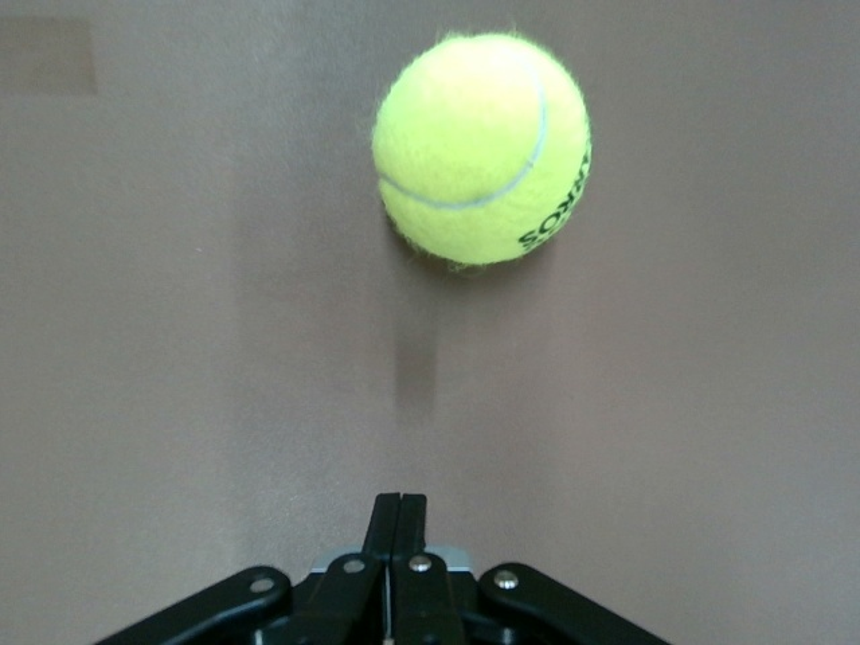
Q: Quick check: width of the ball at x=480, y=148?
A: 0.065 m.
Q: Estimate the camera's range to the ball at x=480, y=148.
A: 0.140 m.
